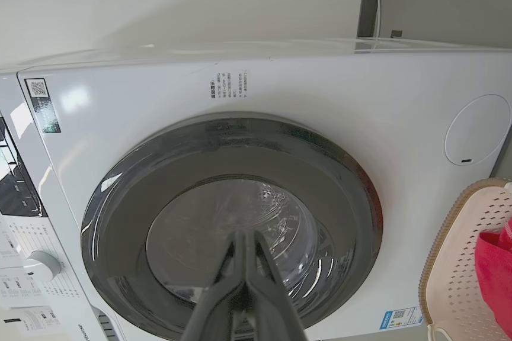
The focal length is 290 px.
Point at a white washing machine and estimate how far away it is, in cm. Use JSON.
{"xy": [317, 141], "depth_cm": 37.3}
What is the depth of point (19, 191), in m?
0.420
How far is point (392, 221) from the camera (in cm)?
50.2
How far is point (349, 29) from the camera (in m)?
0.819
